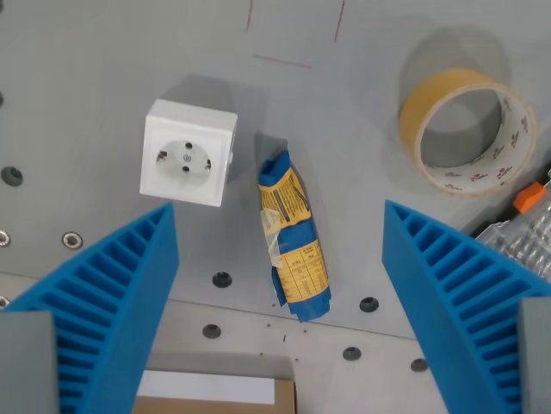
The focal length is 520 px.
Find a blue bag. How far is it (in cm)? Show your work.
Pixel: (293, 238)
Edges: (272, 156), (309, 320)
Size in the image = √((309 - 272)² + (320 - 156)²) = 168 px
Real size ≈ 14.9 cm
Depth = focal length · real size / size in the image = 520 · 14.9 / 168 = 46.1 cm
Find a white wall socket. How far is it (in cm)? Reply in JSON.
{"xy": [187, 164], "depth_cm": 39.3}
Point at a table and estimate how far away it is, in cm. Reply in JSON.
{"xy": [103, 69], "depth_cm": 39.1}
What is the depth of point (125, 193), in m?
0.438
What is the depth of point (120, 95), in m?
0.400
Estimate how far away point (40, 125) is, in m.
0.411
